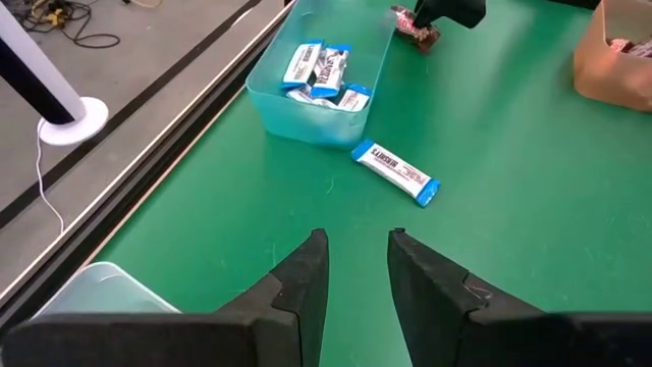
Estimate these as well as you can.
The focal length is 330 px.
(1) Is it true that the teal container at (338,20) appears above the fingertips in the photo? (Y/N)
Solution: Y.
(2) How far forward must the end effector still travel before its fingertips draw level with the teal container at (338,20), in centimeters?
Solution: The teal container at (338,20): 37 centimeters.
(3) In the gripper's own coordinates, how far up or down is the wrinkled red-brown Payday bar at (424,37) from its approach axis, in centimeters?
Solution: It's 9 centimeters up.
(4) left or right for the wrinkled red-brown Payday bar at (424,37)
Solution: Right, as far as I can tell.
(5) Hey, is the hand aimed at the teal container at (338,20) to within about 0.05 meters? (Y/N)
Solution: N
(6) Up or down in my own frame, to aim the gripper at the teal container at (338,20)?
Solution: The gripper should go up.
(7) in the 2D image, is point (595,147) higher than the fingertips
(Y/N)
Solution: Y.
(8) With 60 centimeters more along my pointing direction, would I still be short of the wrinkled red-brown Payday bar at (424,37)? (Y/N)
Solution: N
